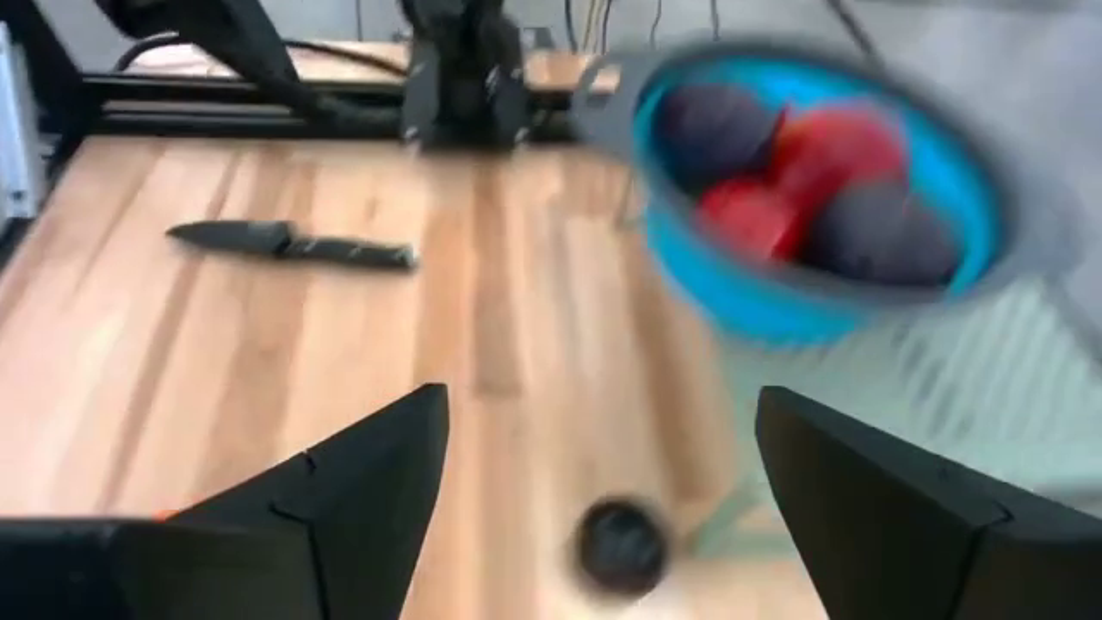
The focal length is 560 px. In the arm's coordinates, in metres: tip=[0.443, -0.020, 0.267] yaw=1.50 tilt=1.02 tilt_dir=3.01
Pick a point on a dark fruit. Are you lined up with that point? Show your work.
Dark fruit: pixel (620, 543)
Going straight down, the gripper lands: below the picture
Error right in the picture ≈ 0.047 m
Error up in the picture ≈ 0.037 m
Picture right, in the arm's axes = (cos(yaw), sin(yaw)) = (cos(1.50), sin(1.50)) = (0.071, 0.997)
Picture up, in the arm's axes = (-sin(yaw), cos(yaw)) = (-0.997, 0.071)
Move = error right * picture right + error up * picture up = 0.047 * (0.071, 0.997) + 0.037 * (-0.997, 0.071) = (-0.034, 0.049) m
Goal = tip + move = (0.443, -0.020) + (-0.034, 0.049) = (0.409, 0.029) m
Distance to move = sqrt((-0.034)^2 + 0.049^2) = 0.060 m
Lined up (within 0.02 m)? 0.060 >= 0.02, so no
